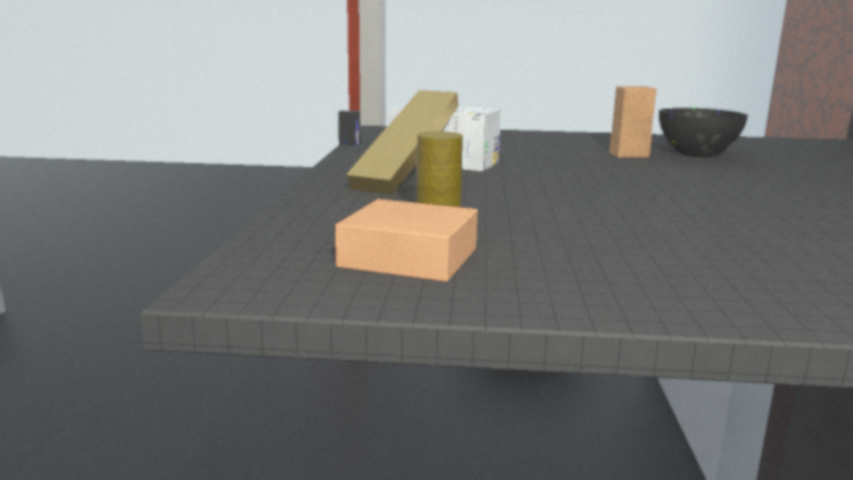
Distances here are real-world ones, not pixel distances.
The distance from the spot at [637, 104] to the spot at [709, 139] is 11 centimetres.
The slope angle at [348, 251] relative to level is 90°.
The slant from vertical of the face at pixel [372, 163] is 67°.
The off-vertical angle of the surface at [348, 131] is 0°.
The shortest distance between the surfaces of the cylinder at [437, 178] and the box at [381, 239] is 4 centimetres.
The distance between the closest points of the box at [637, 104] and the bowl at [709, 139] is 2 centimetres.
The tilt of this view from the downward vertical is 72°.
